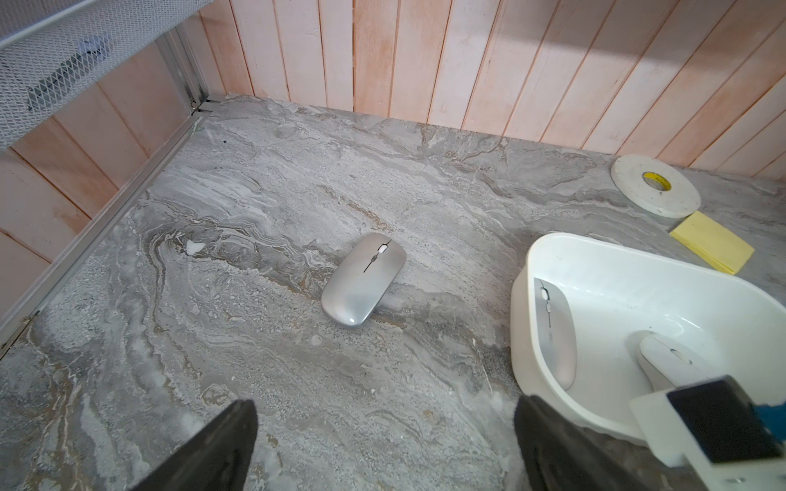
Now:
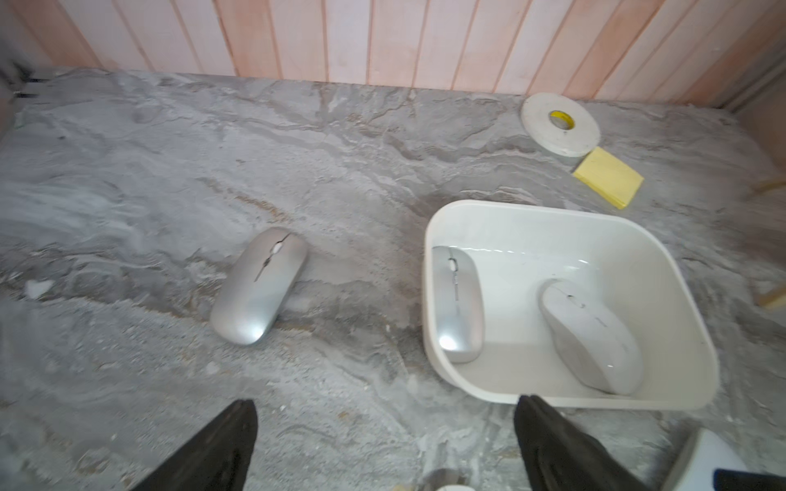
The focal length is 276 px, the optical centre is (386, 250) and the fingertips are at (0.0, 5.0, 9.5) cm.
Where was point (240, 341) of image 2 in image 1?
[345, 322]
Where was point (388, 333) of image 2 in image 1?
[474, 347]
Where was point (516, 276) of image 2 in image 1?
[607, 321]
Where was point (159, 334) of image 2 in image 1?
[276, 301]
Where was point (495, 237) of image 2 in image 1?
[589, 276]
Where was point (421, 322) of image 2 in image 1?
[509, 343]
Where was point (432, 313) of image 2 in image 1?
[535, 332]
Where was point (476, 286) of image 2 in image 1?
[569, 320]
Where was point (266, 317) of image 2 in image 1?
[369, 307]
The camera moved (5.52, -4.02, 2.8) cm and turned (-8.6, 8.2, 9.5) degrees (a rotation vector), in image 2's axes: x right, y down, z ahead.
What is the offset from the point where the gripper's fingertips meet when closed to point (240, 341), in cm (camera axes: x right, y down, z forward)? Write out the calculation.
Match in image 1: (345, 322)
Lens distortion: small
With the camera's turn undone = (345, 322) rotated by (8.6, -8.2, -9.5) degrees = (315, 290)
Disparity in x = 315 - 240 = 75 px
Pixels from centre = 315 - 386 = -71 px
Depth = (focal length × move right - pixels from centre × move ahead) / disparity = (276 × 5.52 - (-71) × 2.8) / 75 = (1523.52 - (-198.8)) / 75 = 1722.32 / 75 = 23.0 cm
Right of the camera ≈ -12.2 cm
Down from the camera ≈ 7.1 cm
From the fingertips = (right, down, depth) - fingertips = (-12.2, 7.1, 23.0) - (0.0, 5.0, 9.5) = (-12.2, 2.1, 13.5) cm
Between the fingers? no
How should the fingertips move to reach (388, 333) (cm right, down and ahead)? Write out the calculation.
Match in image 1: (474, 347)
Lens distortion: small
With the camera's turn undone = (474, 347) rotated by (8.6, -8.2, -9.5) degrees = (440, 289)
Disparity in x = 440 - 388 = 52 px
Pixels from centre = 440 - 386 = 54 px
Depth = (focal length × move right - pixels from centre × move ahead) / disparity = (276 × 5.52 - 54 × 2.8) / 52 = (1523.52 - 151.2) / 52 = 1372.32 / 52 = 26.4 cm
Right of the camera ≈ 0.2 cm
Down from the camera ≈ 7.4 cm
From the fingertips = (right, down, depth) - fingertips = (0.2, 7.4, 26.4) - (0.0, 5.0, 9.5) = (0.2, 2.4, 16.9) cm
Between the fingers? no
